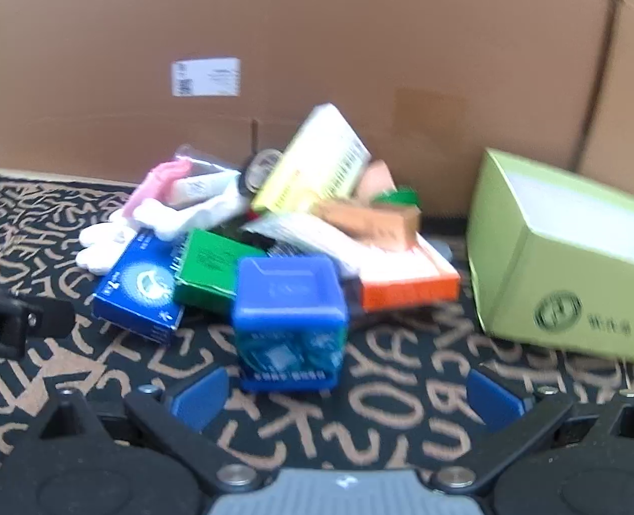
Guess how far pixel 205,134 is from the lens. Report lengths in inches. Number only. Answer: 13.4
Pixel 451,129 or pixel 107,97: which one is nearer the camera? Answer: pixel 451,129
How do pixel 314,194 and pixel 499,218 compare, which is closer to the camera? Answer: pixel 499,218
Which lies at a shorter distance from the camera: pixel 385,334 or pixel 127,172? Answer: pixel 385,334
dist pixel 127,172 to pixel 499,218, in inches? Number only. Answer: 15.0
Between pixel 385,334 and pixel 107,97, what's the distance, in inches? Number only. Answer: 14.8
